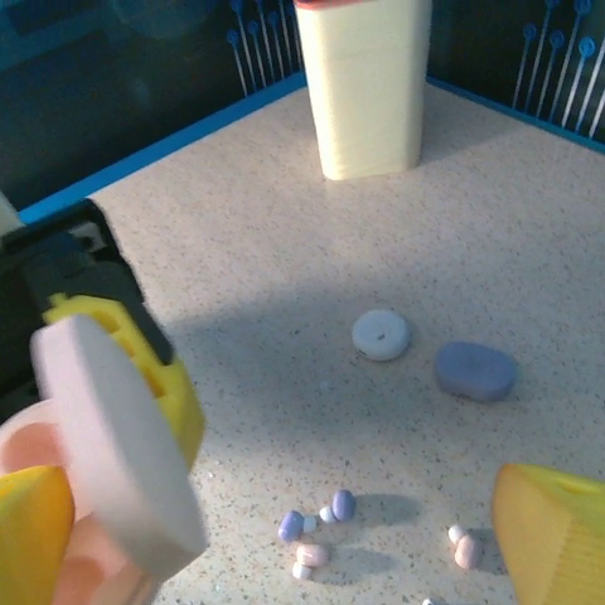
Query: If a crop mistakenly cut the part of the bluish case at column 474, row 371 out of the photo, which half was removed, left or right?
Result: Right
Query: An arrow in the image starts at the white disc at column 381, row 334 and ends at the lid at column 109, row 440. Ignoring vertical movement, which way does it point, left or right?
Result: Left
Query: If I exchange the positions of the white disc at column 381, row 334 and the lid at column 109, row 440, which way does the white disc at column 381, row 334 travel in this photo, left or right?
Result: Left
